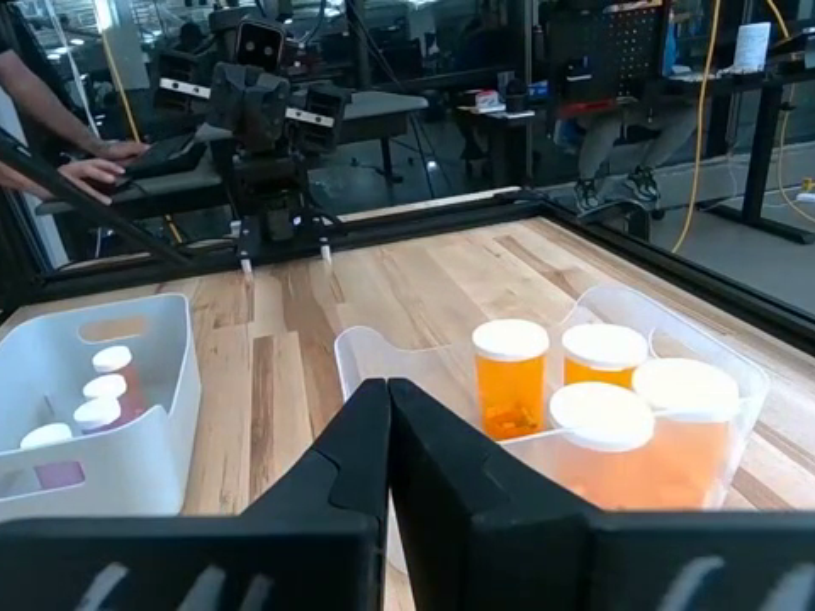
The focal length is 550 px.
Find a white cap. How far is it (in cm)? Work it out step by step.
Location: (603, 414)
Edges: (552, 417), (652, 417)
Size in the image = 652 - 552 = 100 px
Physical size: about 4.4 cm
Depth = focal length * physical size / size in the image = 550 * 4.4 / 100 = 24.2 cm
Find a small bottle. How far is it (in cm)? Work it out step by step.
Location: (112, 362)
Edges: (103, 349), (143, 396)
Size in the image = sqrt((143 - 103)^2 + (396 - 349)^2) = 62 px
Physical size: about 4.4 cm
Depth = focal length * physical size / size in the image = 550 * 4.4 / 62 = 39.0 cm
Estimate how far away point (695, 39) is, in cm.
245.7
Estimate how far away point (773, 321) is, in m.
0.42
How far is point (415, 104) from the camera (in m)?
1.08
